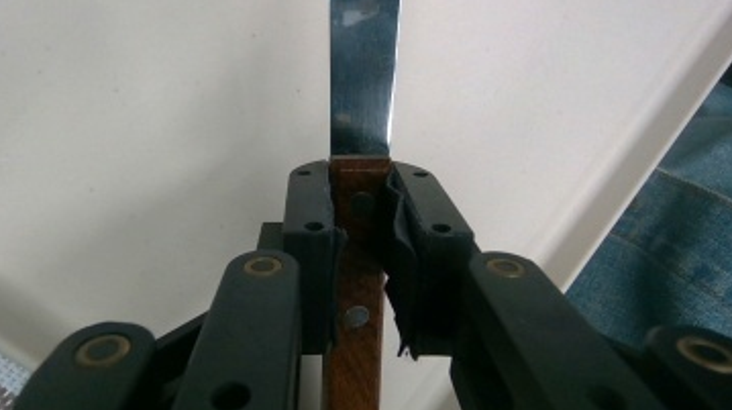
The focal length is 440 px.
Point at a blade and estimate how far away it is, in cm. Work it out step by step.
Pixel: (363, 68)
Opposite edges: (331, 65), (394, 65)
Size in pixels = 394 - 331 = 63 px
Physical size: about 1.4 cm
Distance from the camera = focal length * physical size / size in pixels = 440 * 1.4 / 63 = 9.8 cm
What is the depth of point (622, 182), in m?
0.177
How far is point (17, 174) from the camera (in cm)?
10.1
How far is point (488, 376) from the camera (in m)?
0.073
